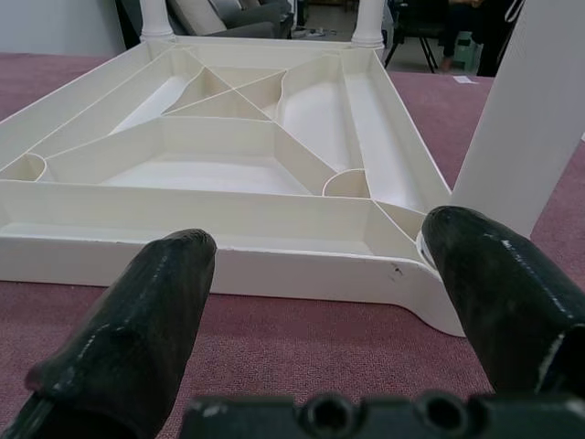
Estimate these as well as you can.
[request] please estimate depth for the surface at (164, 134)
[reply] It's 294 mm away.
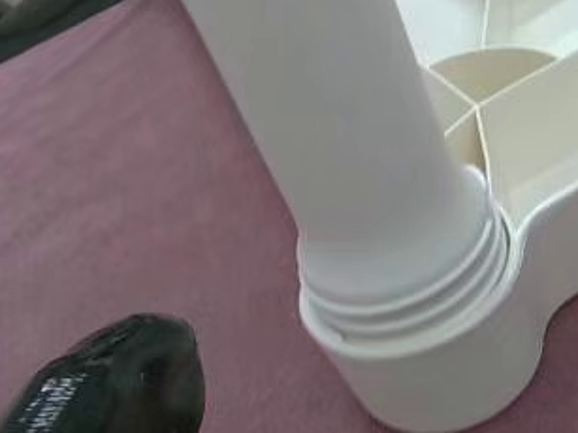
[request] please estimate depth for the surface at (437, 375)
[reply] It's 173 mm away.
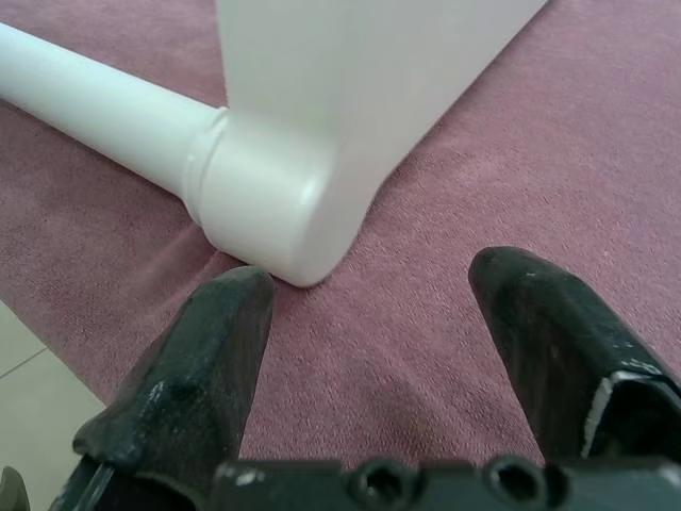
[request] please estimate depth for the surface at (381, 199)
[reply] It's 185 mm away.
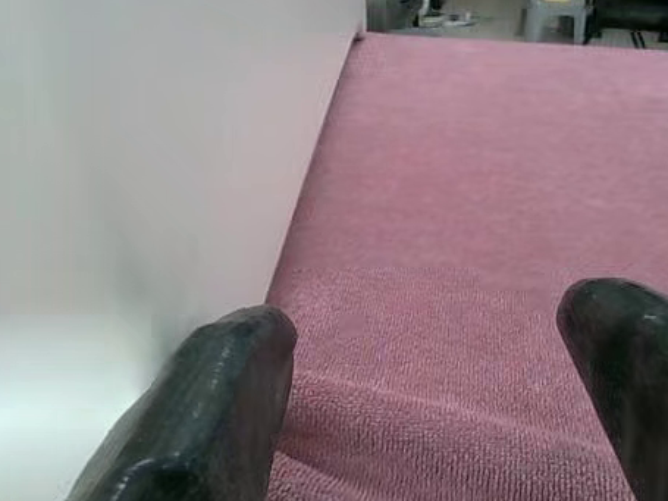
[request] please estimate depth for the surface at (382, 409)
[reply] It's 150 mm away.
